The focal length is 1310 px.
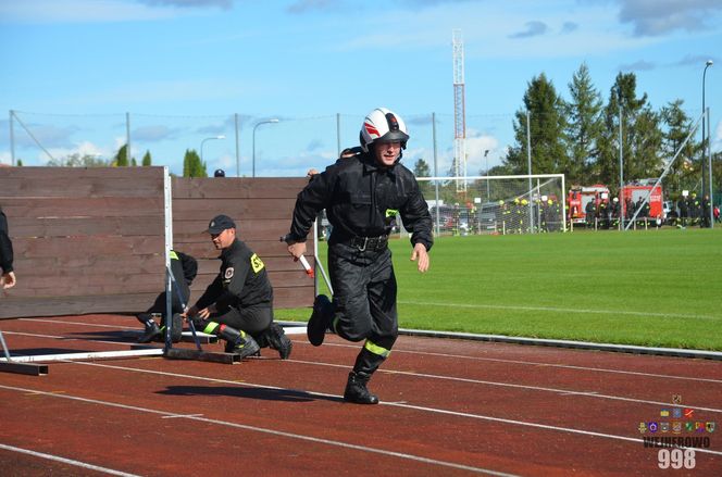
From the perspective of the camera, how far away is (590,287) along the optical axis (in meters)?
24.1

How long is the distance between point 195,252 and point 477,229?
172 feet

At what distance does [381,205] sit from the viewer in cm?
995

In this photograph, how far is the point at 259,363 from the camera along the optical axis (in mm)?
13344

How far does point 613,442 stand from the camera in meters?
8.17

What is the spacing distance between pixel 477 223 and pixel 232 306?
179 ft

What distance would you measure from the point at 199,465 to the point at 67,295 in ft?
21.6

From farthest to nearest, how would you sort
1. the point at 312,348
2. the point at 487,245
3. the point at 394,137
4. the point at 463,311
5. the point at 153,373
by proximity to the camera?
the point at 487,245 → the point at 463,311 → the point at 312,348 → the point at 153,373 → the point at 394,137

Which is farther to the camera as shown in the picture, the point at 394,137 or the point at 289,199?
the point at 289,199

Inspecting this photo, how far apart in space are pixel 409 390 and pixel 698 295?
38.1 ft

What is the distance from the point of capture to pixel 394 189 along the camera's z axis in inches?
394

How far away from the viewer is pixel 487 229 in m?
68.1

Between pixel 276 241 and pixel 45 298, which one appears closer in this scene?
pixel 45 298

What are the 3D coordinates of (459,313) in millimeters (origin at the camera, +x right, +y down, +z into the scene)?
(1447, 1103, 19312)

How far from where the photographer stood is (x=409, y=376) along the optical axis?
470 inches

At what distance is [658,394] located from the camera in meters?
10.4

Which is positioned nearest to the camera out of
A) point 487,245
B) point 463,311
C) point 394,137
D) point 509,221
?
point 394,137

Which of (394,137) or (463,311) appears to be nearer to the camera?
(394,137)

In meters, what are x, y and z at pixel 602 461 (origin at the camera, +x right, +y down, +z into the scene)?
(1.39, 1.28, 7.56)

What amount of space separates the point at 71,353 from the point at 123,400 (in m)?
3.84

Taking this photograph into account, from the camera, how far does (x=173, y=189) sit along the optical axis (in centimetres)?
1567

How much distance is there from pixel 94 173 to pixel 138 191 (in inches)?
22.5

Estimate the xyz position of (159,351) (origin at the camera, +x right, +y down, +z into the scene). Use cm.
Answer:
(-219, 123, 1428)
